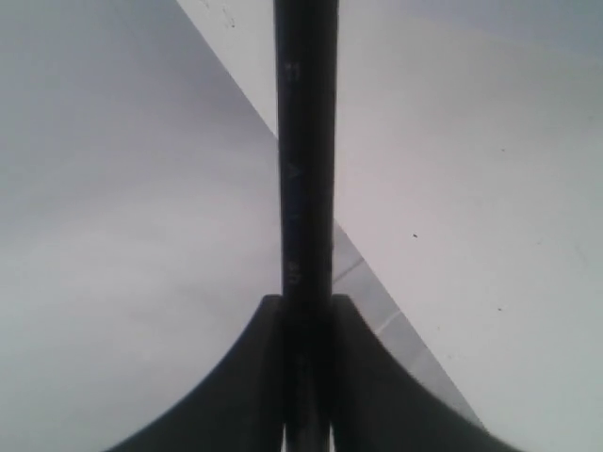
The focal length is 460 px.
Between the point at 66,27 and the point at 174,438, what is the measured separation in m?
0.311

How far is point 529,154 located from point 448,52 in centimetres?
4.1

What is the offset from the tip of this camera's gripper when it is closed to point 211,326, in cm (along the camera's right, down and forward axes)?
(-6.1, 5.0, 19.3)

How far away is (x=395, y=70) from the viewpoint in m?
0.172

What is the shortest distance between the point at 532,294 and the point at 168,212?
0.225 metres

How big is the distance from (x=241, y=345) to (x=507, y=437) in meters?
0.250

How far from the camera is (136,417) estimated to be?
0.977 feet

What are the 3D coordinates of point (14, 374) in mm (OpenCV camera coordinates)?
(-174, 103, 285)

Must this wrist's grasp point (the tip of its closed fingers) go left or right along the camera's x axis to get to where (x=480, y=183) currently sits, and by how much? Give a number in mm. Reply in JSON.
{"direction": "right", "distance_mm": 64}

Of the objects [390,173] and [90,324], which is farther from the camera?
[90,324]

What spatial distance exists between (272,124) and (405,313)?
0.142 metres

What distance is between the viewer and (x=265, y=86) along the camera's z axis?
0.263m

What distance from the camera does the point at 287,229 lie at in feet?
0.308

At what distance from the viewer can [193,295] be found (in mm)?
313

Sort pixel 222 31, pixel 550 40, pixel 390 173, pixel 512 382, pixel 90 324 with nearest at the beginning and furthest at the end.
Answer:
pixel 550 40
pixel 390 173
pixel 512 382
pixel 222 31
pixel 90 324

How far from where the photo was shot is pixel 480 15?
13.3 centimetres

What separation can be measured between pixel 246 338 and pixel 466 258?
0.453ft

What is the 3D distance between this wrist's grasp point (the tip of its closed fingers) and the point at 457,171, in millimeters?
93

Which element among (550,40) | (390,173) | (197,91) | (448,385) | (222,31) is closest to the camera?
(550,40)

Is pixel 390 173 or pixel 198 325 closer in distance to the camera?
pixel 390 173

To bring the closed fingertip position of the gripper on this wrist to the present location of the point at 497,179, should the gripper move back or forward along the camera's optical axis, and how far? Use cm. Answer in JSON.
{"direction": "forward", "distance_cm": 4.3}

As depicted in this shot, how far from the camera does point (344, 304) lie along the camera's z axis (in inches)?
4.27

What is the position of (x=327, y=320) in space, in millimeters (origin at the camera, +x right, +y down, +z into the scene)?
(6, 25, 99)

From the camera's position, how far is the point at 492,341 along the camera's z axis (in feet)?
0.741

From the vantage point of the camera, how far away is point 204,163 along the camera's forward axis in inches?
12.69

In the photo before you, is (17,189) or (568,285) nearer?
(568,285)

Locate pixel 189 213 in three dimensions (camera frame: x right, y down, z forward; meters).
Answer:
(-0.076, 0.006, 0.318)
